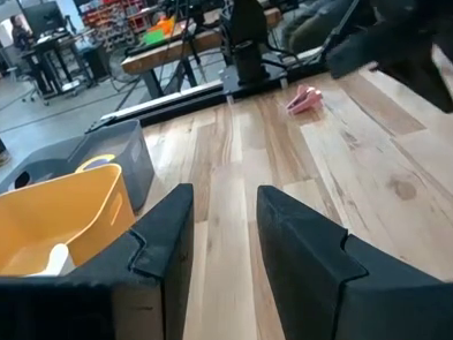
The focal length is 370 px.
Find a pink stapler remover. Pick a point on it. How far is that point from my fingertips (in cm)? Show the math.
Where the fingertips would meet: at (229, 209), depth ≈ 11.0 cm
Pink stapler remover: at (309, 98), depth ≈ 59.0 cm
Forward = object depth − fingertip depth = 59.0 − 11.0 = 48.0 cm
Right of the fingertips ≈ 17.1 cm
Down from the fingertips ≈ -9.1 cm
Total distance = √(forward² + right² + down²) = √(48.0² + 17.1² + (-9.1)²) = 51.8 cm
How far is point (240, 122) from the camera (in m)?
0.642
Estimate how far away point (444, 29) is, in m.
0.354
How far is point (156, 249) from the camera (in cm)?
6.8
